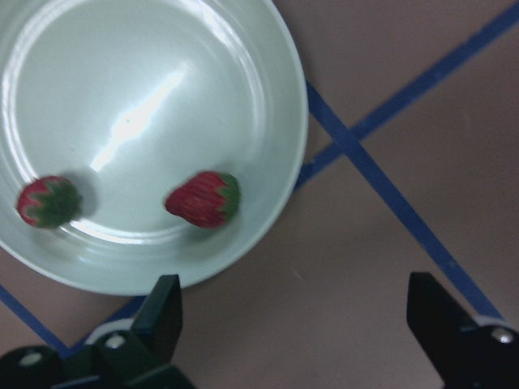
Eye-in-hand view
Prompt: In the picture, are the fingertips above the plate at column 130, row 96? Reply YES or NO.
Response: NO.

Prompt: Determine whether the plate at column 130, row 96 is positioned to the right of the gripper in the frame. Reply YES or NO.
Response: NO.

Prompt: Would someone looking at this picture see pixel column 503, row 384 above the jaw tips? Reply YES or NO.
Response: NO.

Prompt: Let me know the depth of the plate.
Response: About 21.0 cm.

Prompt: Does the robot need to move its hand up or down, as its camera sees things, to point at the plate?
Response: Up.

